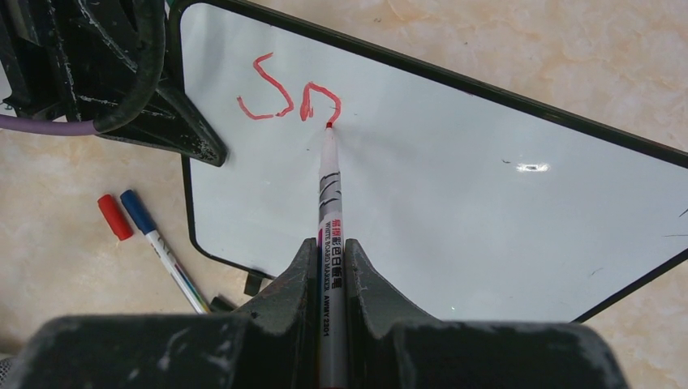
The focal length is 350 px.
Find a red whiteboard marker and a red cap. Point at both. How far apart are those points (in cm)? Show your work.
Red whiteboard marker: at (330, 195), depth: about 14.5 cm
Red cap: at (113, 215), depth: about 30.5 cm
Offset in the image plane: about 19.7 cm
Depth offset = 30.5 - 14.5 = 16.0 cm
Straight-line distance = sqrt(offset in the image plane^2 + depth offset^2) = sqrt(19.7^2 + 16.0^2) = 25.4 cm
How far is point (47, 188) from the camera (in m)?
0.31
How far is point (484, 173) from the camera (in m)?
0.19
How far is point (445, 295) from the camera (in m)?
0.26
